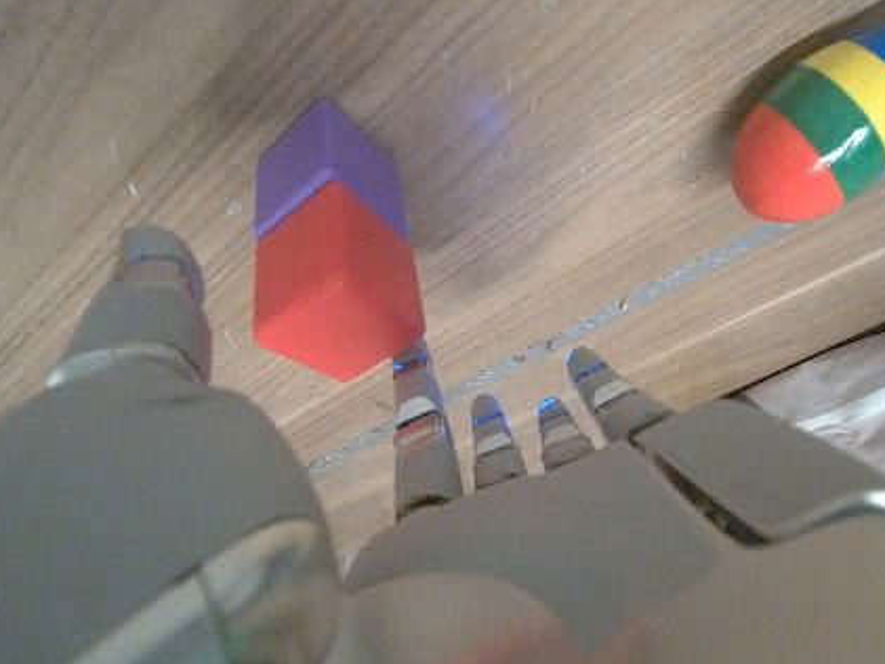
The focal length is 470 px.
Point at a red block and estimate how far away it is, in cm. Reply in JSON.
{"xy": [337, 284], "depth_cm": 13.6}
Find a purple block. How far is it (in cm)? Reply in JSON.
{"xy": [328, 177], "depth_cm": 15.4}
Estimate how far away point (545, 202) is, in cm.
23.8
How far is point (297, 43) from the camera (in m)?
0.159
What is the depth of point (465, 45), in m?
0.171
